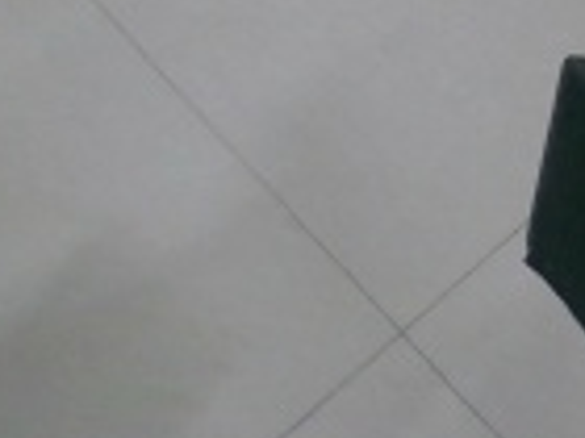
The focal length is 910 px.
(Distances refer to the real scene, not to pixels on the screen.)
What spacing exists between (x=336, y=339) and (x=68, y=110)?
0.184 feet

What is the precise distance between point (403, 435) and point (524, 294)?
3.2 centimetres

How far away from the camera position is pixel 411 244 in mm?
149

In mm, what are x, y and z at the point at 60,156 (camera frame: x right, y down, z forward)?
(-37, -10, 141)

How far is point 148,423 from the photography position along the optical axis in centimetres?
12.7

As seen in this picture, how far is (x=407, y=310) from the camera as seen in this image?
144 millimetres

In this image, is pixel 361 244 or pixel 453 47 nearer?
pixel 361 244

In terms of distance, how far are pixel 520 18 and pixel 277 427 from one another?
9.2 centimetres

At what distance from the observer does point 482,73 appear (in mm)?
168

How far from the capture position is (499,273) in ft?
0.495

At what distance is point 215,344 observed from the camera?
134 mm

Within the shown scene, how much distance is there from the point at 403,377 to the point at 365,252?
0.067ft

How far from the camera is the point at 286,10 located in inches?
6.45

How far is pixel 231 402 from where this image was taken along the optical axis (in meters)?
0.131

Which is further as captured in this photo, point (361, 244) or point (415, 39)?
point (415, 39)

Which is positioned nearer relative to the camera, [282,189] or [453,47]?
[282,189]

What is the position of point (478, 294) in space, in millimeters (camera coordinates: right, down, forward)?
(28, 12, 148)

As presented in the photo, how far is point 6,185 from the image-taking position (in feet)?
0.447

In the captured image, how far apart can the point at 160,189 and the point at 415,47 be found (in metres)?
0.055

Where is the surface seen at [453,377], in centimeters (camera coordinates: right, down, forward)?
(2.3, 2.4, 14.1)

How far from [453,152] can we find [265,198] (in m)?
0.035
